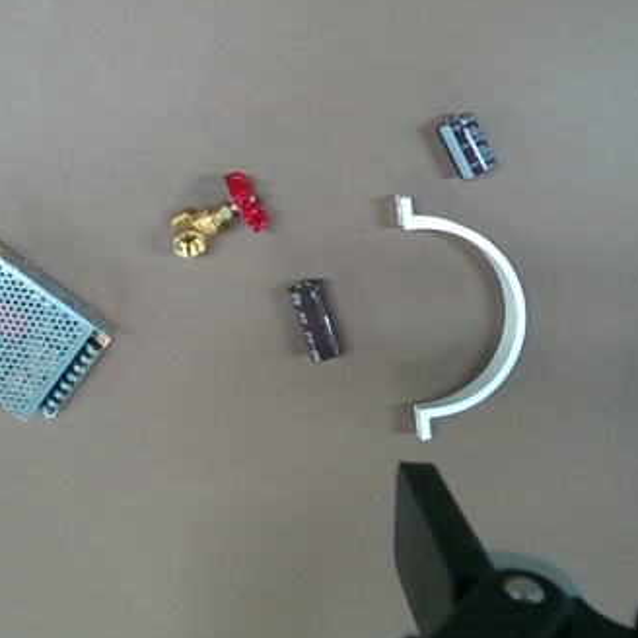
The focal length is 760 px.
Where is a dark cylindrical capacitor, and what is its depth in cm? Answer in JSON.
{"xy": [312, 308], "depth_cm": 60.4}
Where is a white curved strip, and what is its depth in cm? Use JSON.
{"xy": [493, 376], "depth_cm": 60.1}
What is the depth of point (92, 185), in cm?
62.0
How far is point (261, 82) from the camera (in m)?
0.61
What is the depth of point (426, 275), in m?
0.62
